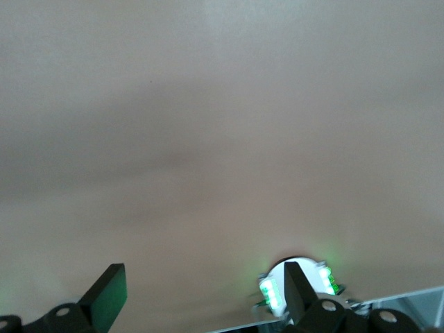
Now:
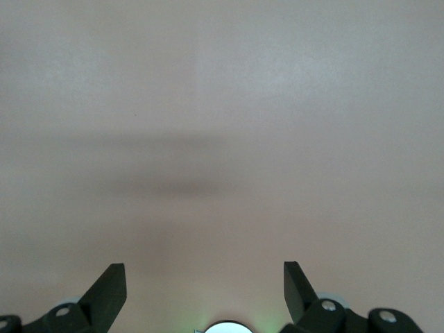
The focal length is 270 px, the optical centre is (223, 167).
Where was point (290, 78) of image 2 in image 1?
out of view
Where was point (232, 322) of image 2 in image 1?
[293, 257]
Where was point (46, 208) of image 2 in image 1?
[84, 203]
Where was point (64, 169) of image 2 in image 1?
[90, 160]
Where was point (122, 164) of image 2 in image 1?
[149, 138]
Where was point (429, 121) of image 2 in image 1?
out of view
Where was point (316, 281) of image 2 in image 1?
[365, 201]
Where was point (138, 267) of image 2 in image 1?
[192, 234]
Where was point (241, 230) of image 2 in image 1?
[286, 172]
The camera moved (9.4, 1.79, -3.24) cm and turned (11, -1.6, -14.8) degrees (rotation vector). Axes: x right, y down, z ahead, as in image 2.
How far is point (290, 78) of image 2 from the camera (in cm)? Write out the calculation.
Match in image 1: out of view, so can't triangulate
Depth by eye ~ 52.9 cm
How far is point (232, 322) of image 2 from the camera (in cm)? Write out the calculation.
Match in image 1: (293, 257)
Lens distortion: small
Without the rotation = (293, 257) rotated by (-11, 1.6, 14.8) degrees = (273, 338)
Disparity in x = 273 - 232 = 41 px
Pixels from centre = 273 - 223 = 50 px
Depth = (focal length * move right - pixels from centre * move ahead) / disparity = (270 * 9.4 - 50 * (-3.24)) / 41 = (2538 - (-162)) / 41 = 2700 / 41 = 65.9 cm
